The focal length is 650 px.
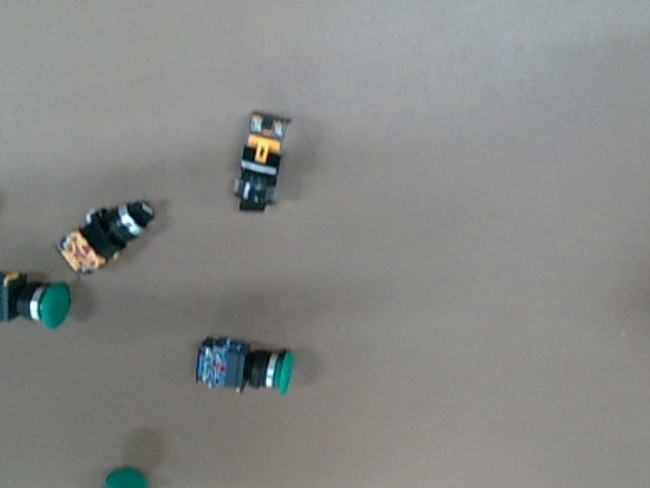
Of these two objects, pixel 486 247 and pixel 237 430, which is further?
pixel 237 430

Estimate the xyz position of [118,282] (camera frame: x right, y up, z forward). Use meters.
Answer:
(-0.175, -0.033, 0.559)

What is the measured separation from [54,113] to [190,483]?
347mm

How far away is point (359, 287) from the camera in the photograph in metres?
0.55

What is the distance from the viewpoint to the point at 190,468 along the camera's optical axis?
59.9cm

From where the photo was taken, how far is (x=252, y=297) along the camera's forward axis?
0.56 metres

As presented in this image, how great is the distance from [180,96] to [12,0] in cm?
14.0

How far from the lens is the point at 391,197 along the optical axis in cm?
53.0

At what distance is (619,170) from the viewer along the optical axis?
1.688ft

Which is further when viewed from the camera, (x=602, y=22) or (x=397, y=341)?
(x=397, y=341)

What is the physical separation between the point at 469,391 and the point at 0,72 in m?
0.47

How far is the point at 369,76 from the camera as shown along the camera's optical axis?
20.05 inches

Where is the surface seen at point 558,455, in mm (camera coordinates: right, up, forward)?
(217, -196, 577)

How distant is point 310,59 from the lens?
50.9cm

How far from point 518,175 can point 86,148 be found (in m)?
0.35

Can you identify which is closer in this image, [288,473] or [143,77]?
[143,77]

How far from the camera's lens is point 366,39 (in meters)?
0.50

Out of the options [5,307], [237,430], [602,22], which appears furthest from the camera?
[237,430]

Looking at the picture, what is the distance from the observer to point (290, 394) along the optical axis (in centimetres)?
57.6

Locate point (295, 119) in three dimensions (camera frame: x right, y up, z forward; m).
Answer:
(-0.022, 0.097, 0.520)

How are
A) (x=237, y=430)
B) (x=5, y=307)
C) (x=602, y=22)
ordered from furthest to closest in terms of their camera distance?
(x=237, y=430), (x=5, y=307), (x=602, y=22)

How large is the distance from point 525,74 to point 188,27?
0.853 ft

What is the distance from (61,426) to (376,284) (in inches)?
12.51
